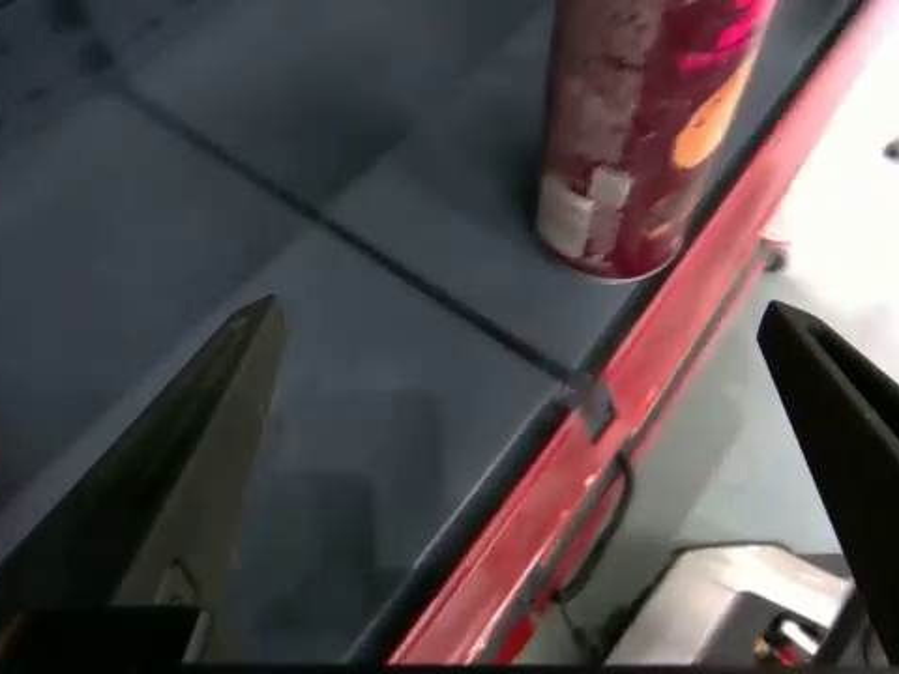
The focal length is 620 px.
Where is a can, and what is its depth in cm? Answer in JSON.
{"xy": [654, 57], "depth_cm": 17.8}
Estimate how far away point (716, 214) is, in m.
0.283
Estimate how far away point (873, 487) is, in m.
0.095
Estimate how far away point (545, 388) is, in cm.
24.1
